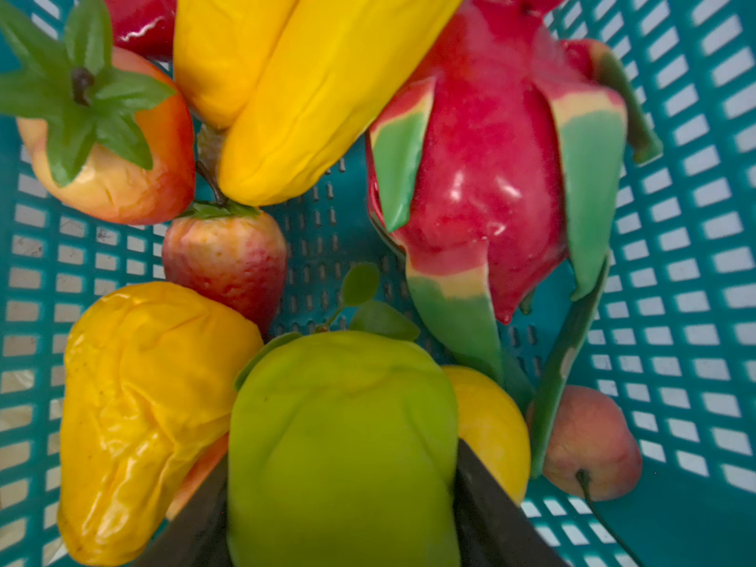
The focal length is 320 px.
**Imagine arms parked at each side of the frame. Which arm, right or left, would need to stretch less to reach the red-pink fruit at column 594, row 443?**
right

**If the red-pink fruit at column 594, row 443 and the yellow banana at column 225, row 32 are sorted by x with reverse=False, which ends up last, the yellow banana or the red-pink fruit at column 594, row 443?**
the red-pink fruit

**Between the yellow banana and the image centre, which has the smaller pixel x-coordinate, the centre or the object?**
the object

